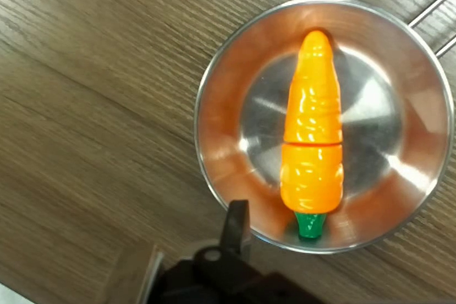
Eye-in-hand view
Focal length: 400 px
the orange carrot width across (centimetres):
3
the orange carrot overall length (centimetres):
11
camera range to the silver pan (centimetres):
23
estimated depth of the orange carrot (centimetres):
20
